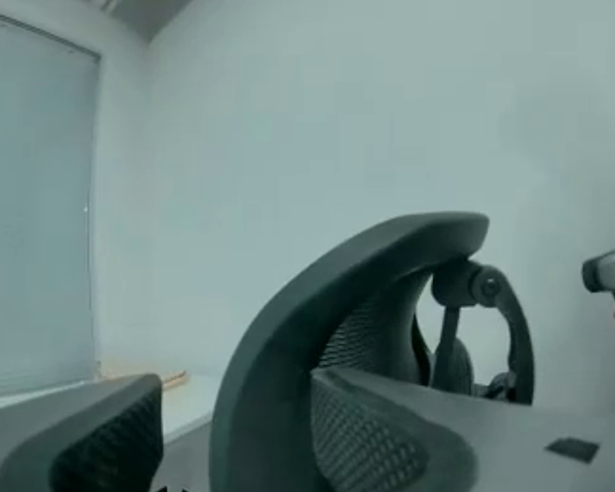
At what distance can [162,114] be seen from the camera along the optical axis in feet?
3.963

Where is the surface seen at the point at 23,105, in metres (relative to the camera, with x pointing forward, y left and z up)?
(0.721, 1.125, 0.580)

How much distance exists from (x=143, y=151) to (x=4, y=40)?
0.867 m

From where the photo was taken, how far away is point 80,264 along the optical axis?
0.933 m

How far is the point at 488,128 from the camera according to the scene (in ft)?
2.121

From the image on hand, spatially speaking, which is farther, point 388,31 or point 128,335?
point 128,335

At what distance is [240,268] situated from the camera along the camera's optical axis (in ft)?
3.155

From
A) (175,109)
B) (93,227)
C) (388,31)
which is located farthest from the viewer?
(175,109)

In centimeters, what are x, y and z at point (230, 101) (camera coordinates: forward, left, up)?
(101.1, 28.4, 57.0)

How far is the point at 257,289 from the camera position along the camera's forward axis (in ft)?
3.052

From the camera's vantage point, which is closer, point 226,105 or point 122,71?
point 226,105

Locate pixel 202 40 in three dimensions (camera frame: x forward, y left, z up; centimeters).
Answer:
(111.0, 46.2, 99.0)

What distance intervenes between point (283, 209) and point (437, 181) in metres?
0.448

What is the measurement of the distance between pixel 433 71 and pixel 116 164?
1.320m

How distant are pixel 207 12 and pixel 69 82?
77.2cm

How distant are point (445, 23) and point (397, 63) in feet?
0.610

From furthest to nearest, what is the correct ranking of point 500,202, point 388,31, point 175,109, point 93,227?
point 175,109, point 93,227, point 388,31, point 500,202

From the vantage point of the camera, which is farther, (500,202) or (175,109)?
(175,109)

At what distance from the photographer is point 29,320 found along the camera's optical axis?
717mm

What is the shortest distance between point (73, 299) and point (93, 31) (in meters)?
1.403

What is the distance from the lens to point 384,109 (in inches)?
29.98

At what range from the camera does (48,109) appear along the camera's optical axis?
82.2cm

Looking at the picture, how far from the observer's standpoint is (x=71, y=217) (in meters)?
0.910
